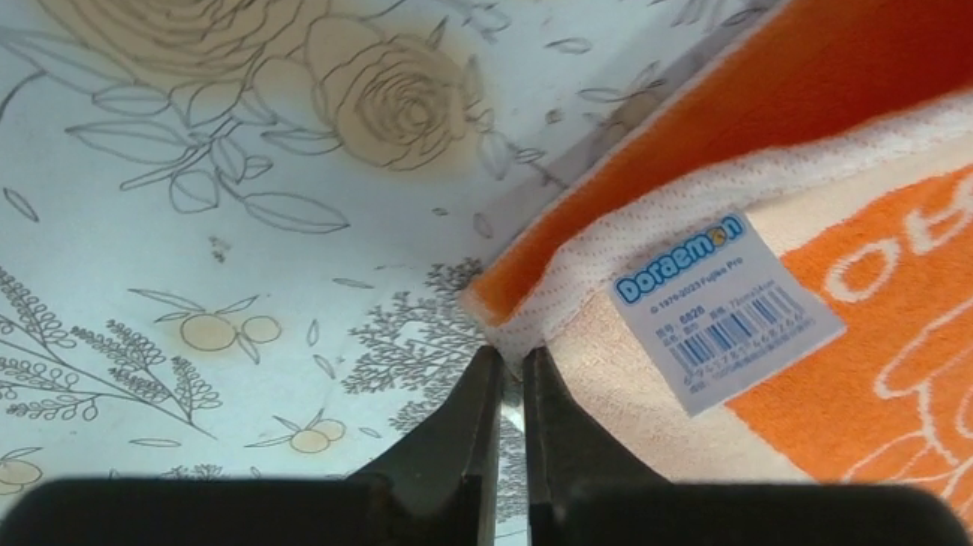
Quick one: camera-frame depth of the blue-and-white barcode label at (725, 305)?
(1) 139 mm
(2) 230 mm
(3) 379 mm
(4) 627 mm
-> 1
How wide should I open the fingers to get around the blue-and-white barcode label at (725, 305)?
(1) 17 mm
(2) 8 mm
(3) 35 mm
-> 3
